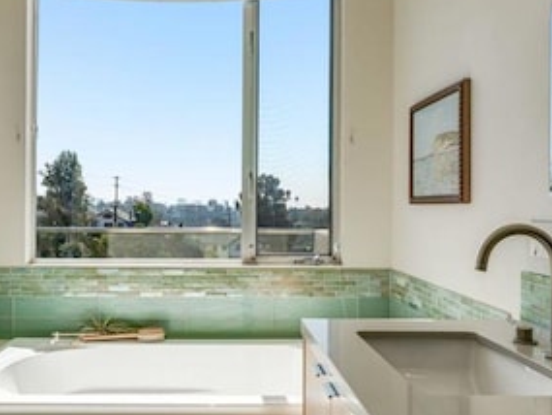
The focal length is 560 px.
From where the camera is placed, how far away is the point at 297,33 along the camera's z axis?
293 cm

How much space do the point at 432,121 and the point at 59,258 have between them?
6.25ft

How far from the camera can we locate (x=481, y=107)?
193cm

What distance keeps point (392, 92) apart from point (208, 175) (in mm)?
1008

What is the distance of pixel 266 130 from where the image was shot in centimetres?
292

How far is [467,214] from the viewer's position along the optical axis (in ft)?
6.63

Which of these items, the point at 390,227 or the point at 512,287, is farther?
the point at 390,227

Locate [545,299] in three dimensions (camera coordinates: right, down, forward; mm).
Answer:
(701, 245, 1549)

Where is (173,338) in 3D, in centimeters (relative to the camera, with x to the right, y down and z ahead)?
(-52, 65, 274)

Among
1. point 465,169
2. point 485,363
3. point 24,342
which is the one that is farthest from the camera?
point 24,342

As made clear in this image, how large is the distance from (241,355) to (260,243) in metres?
0.59

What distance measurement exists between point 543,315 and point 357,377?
0.72m

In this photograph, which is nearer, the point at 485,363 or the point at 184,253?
the point at 485,363

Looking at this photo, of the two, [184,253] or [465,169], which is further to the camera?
[184,253]

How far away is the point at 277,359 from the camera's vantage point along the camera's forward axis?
2594 mm

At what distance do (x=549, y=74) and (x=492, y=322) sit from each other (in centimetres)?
70

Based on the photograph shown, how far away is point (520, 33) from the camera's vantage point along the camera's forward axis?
170cm

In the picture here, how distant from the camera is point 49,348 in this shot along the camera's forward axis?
8.25 feet

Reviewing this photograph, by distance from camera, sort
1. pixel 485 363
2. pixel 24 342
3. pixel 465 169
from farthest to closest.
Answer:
pixel 24 342 → pixel 465 169 → pixel 485 363

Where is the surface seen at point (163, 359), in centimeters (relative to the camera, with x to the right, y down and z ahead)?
(-54, 72, 260)

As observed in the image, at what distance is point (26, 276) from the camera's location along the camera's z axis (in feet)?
8.83

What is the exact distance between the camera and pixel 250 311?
279 cm

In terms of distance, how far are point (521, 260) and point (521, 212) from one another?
138mm
